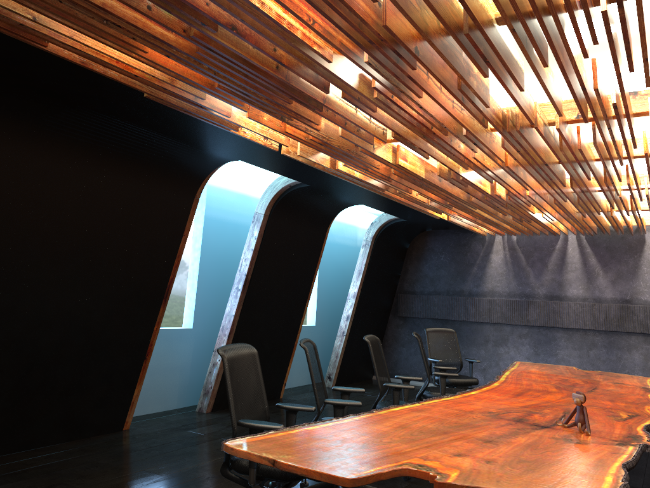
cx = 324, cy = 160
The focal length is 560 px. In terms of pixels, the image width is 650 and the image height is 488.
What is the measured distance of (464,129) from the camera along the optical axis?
4.50 metres

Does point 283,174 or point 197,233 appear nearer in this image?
point 283,174

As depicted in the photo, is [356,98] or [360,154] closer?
[356,98]

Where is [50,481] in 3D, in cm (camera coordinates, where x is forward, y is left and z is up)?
(456, 225, -263)

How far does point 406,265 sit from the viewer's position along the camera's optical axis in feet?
38.3

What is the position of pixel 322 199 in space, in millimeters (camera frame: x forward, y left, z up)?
(8299, 43, -587)

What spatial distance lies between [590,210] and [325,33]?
592 cm

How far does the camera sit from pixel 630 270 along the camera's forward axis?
9.56 metres

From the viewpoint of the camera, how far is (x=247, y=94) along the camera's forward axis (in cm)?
390

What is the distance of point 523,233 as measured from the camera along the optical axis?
10.2m

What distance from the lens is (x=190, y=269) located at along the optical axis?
8256 mm

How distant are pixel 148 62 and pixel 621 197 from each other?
5.68 m

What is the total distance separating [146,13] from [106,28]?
36 centimetres

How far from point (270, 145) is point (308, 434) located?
2.72 m

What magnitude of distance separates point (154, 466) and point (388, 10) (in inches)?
182

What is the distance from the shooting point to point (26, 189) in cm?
490

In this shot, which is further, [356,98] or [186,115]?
[186,115]

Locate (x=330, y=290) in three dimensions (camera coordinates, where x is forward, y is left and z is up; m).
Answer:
(11.27, -0.11, -2.64)

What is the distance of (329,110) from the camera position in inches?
169

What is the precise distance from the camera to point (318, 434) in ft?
10.5

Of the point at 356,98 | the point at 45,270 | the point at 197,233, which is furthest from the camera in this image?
the point at 197,233

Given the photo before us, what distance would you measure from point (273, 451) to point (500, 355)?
28.2ft

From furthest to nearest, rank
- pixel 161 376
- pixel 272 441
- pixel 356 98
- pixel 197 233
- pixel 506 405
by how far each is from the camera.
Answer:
pixel 197 233 → pixel 161 376 → pixel 506 405 → pixel 356 98 → pixel 272 441
